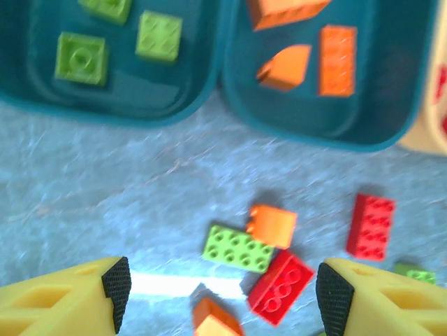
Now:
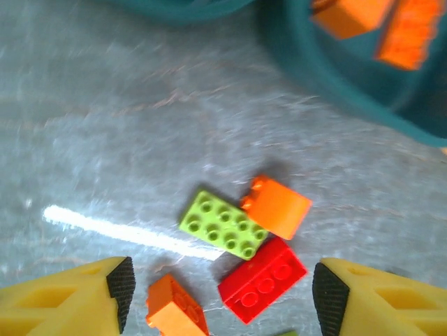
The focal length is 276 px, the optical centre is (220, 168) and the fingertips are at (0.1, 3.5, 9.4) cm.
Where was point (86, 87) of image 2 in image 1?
[118, 174]
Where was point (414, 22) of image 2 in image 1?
[335, 64]
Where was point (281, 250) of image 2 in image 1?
[287, 259]
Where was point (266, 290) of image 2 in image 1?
[284, 294]
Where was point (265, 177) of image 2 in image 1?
[259, 204]
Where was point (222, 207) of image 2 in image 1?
[231, 234]
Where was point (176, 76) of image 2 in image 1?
[176, 150]
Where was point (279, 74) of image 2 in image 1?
[248, 127]
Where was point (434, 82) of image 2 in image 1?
[371, 100]
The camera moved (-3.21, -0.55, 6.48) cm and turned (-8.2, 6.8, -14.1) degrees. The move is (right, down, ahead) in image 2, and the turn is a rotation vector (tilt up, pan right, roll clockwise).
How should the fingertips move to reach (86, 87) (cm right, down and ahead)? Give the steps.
In image 1: (118, 174)
Lens distortion: small
Without the rotation = (118, 174) rotated by (8.2, -6.8, 14.1) degrees = (84, 103)
Shift in y = 103 - 87 = 16 px
Pixels from centre = 103 - 168 = -65 px
Depth = (focal length * move down - pixels from centre * move ahead) / shift = (276 * (-0.55) - (-65) * 6.48) / 16 = (-151.8 - (-421.2)) / 16 = 269.4 / 16 = 16.8 cm
Right of the camera = (x - centre x) * depth / focal length = (86 - 220) * 16.8 / 276 = -8.2 cm
Down from the camera = (y - centre y) * depth / focal length = (87 - 168) * 16.8 / 276 = -4.9 cm
Offset = (right, down, depth) - fingertips = (-8.2, -4.9, 16.8) - (0.1, 3.5, 9.4) = (-8.3, -8.4, 7.4) cm
Is that point where the fingertips would close? no
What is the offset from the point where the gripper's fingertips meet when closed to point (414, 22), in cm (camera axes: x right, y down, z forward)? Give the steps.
In image 1: (335, 64)
Lens distortion: small
Without the rotation = (335, 64) rotated by (8.2, -6.8, 14.1) degrees = (330, 51)
Shift in x = 330 - 414 = -84 px
Pixels from centre = 330 - 220 = 110 px
Depth = (focal length * move right - pixels from centre * move ahead) / shift = (276 * (-3.21) - 110 * 6.48) / (-84) = (-885.96 - 712.8) / (-84) = -1598.76 / (-84) = 19.0 cm
Right of the camera ≈ 13.6 cm
Down from the camera ≈ -10.2 cm
Offset = (right, down, depth) - fingertips = (13.6, -10.2, 19.0) - (0.1, 3.5, 9.4) = (13.5, -13.7, 9.6) cm
Is that point where the fingertips would close? no
